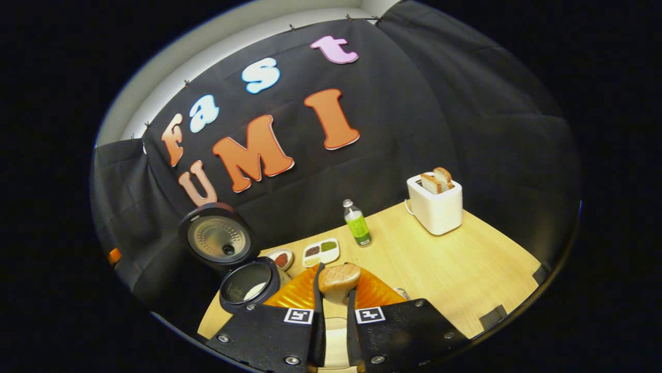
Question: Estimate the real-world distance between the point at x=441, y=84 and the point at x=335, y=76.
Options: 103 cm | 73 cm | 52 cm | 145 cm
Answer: 52 cm

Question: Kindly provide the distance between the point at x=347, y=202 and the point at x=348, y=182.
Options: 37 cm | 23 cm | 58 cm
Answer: 23 cm

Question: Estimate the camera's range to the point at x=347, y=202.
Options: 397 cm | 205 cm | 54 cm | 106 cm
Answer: 54 cm

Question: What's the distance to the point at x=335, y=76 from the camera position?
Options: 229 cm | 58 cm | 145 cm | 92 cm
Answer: 58 cm

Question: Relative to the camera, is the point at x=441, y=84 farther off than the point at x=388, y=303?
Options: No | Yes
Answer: Yes

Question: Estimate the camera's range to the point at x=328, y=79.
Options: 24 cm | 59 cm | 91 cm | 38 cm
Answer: 59 cm

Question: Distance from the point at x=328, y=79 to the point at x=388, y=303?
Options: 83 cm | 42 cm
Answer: 83 cm

